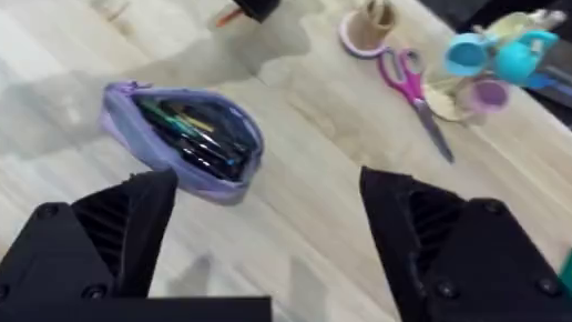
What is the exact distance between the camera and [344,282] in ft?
1.815

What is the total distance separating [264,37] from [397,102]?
232 millimetres

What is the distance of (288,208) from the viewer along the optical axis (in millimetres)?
561

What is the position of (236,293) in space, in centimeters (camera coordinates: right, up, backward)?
(-6.3, -16.8, -51.7)

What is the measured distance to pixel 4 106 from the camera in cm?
50.5

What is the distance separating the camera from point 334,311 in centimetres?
54.0

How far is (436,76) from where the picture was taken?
66.5 cm

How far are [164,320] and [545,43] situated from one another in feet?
1.796

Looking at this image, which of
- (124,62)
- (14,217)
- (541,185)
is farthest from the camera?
(541,185)

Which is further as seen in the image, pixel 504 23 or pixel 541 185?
pixel 541 185

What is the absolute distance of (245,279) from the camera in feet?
1.718

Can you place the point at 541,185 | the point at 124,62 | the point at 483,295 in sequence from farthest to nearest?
the point at 541,185, the point at 124,62, the point at 483,295

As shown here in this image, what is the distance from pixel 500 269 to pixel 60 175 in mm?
515

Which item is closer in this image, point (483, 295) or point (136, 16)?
point (483, 295)

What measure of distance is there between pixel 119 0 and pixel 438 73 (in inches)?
20.04

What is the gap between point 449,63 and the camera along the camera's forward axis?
0.599 meters

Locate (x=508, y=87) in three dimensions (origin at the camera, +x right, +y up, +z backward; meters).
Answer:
(0.316, 0.106, -0.593)

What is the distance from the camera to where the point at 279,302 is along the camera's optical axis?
52.6cm

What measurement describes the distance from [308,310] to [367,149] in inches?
9.57

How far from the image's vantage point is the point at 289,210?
1.840ft

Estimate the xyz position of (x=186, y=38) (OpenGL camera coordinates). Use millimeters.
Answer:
(-147, 182, -589)

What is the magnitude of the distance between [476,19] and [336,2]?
115.5cm

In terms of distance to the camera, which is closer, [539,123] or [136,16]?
[136,16]
